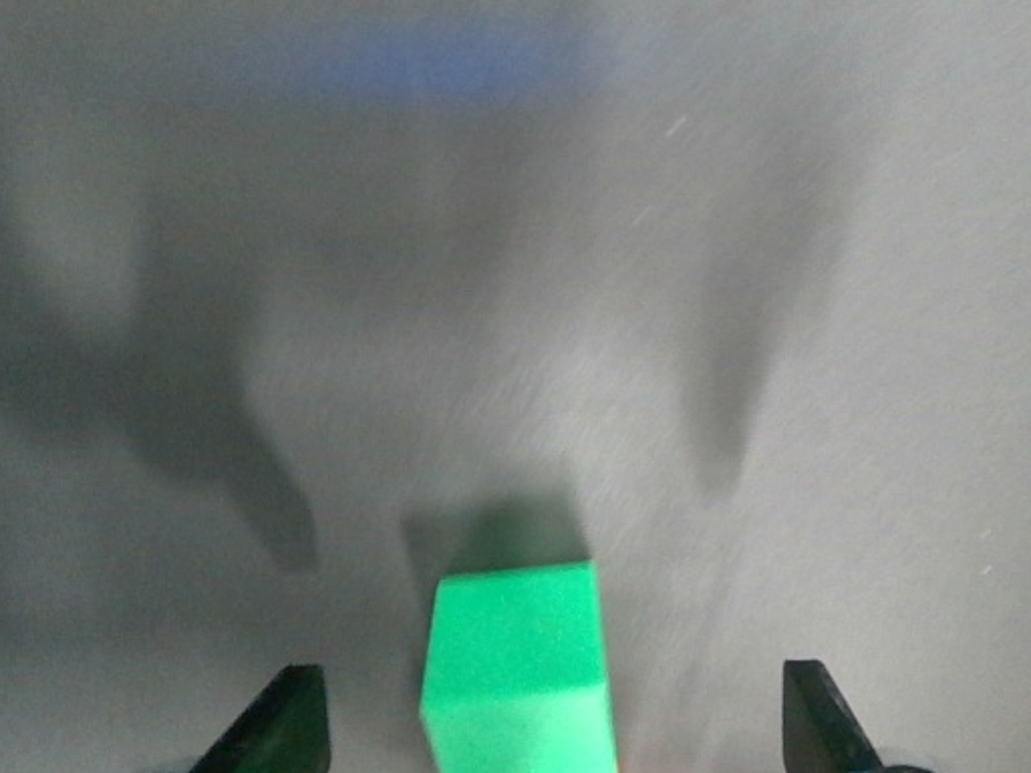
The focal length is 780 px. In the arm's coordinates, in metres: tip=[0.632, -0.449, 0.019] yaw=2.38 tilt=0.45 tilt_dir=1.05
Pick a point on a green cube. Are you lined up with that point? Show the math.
Green cube: pixel (516, 717)
Going straight down, the gripper lands at: (557, 714)
Gap right in the picture ≈ -0.007 m
Gap up in the picture ≈ 0.011 m
Picture right, in the arm's axes = (cos(yaw), sin(yaw)) = (cos(2.38), sin(2.38)) = (-0.724, 0.690)
Picture up, in the arm's axes = (-sin(yaw), cos(yaw)) = (-0.690, -0.724)
Move = gap right × picture right + gap up × picture up = -0.007 × (-0.724, 0.690) + 0.011 × (-0.690, -0.724) = (-0.003, -0.013) m
New position = tip + move = (0.632, -0.449) + (-0.003, -0.013) = (0.629, -0.462) m
Length of the move = √((-0.003)² + (-0.013)²) = 0.013 m
Lined up (within 0.02 m)? 0.013 < 0.02, so yes
